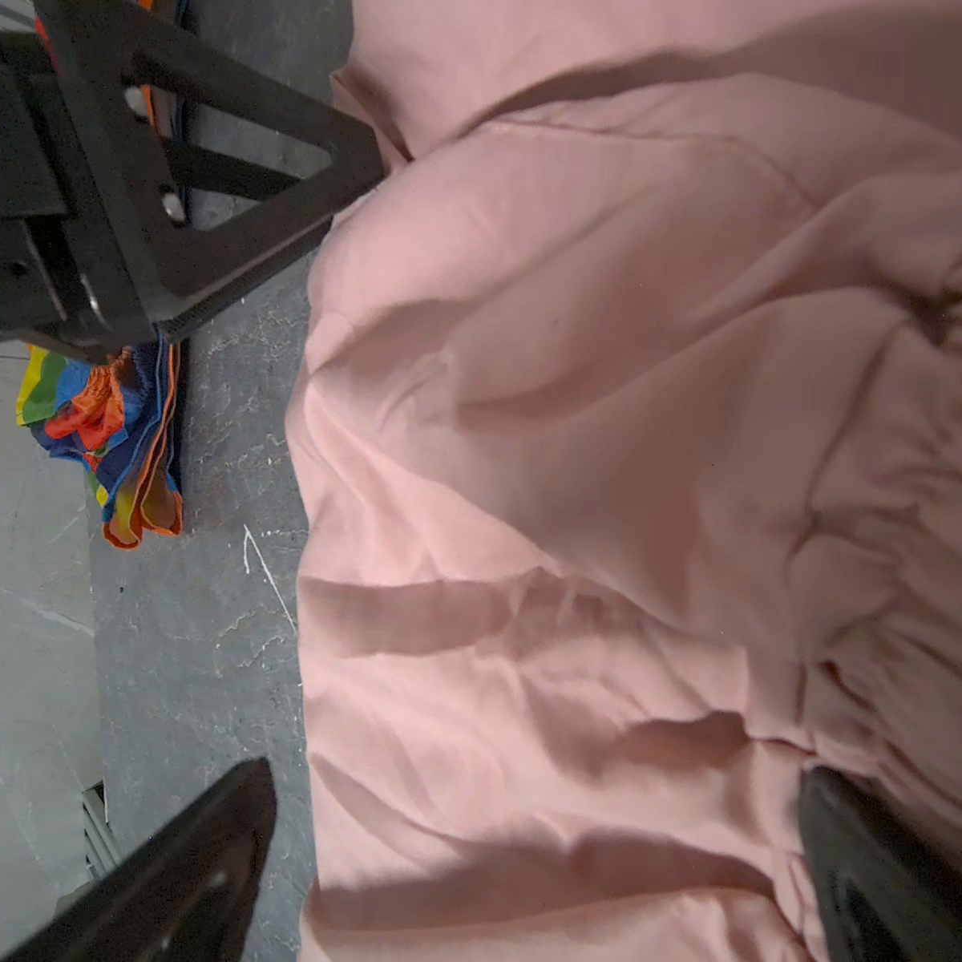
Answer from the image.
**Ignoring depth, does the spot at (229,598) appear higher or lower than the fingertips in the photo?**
The spot at (229,598) is higher in the photo.

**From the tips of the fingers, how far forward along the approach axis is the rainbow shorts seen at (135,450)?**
The rainbow shorts seen at (135,450) is 23.3 cm ahead.

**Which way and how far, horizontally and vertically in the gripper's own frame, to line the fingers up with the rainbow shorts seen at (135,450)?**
Aligning the claw with the rainbow shorts seen at (135,450) in gripper coordinates takes 23.5 cm to the left and 4.0 cm down.

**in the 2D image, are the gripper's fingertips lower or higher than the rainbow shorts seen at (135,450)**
The gripper's fingertips are lower in the 2D image.

